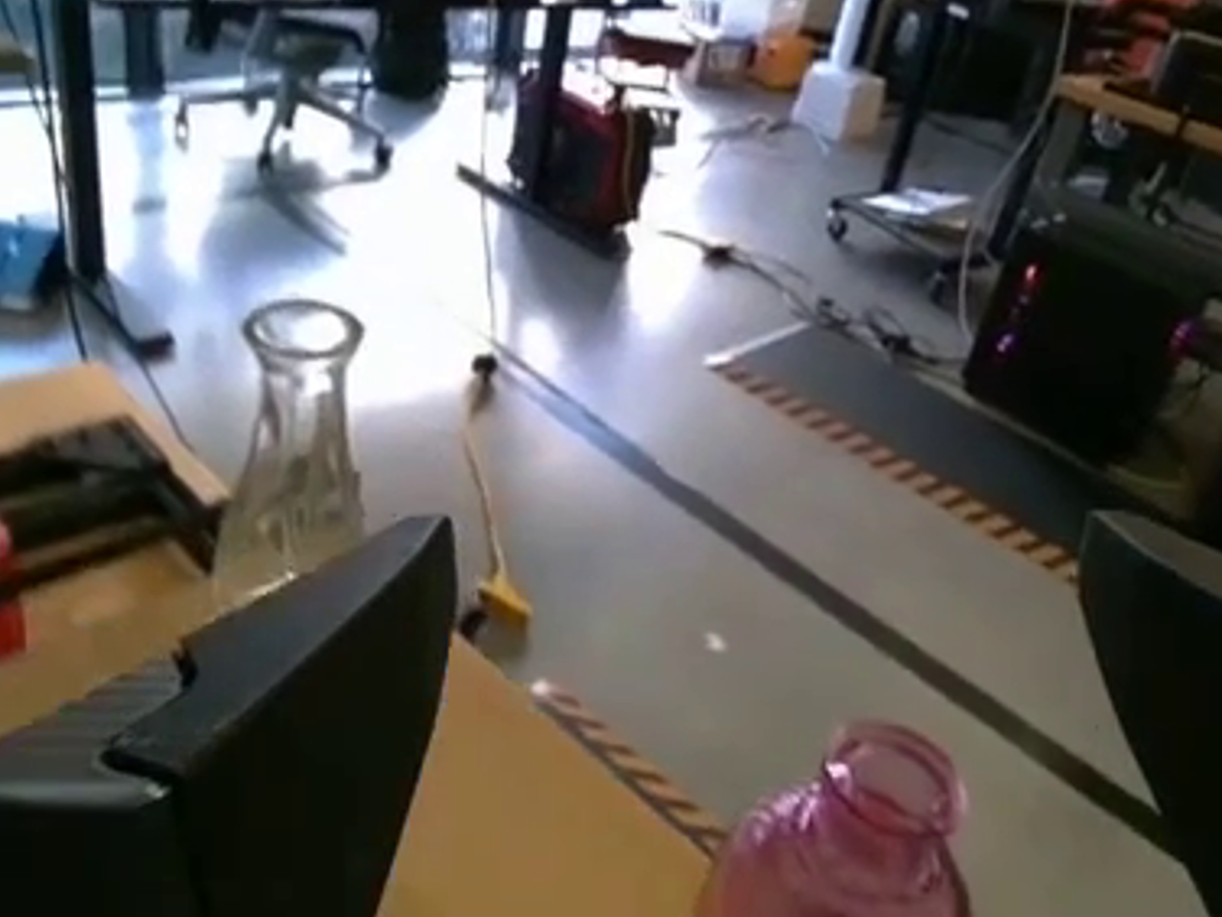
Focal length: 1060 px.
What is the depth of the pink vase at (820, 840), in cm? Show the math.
True span ≈ 4.8 cm
Opposite edges: (729, 840), (947, 840)
Span in the image = 947 − 729 = 218 px
Depth = focal length × true span / span in the image = 1060 × 4.8 / 218 = 23.3 cm
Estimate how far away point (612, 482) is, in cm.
221.3
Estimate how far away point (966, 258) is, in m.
3.38
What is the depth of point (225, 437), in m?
2.08
